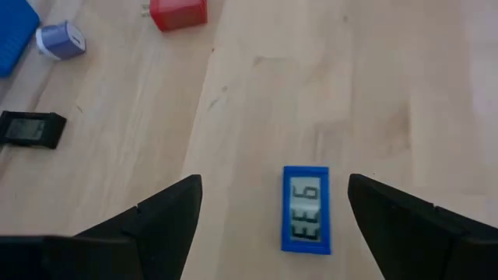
Reading this image like a line of Arabic text, which would you reach first, the red plug adapter or the grey digit display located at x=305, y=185? -> the grey digit display
Reading the picture like a line of English text, which of the red plug adapter or the grey digit display would you reach first? -> the red plug adapter
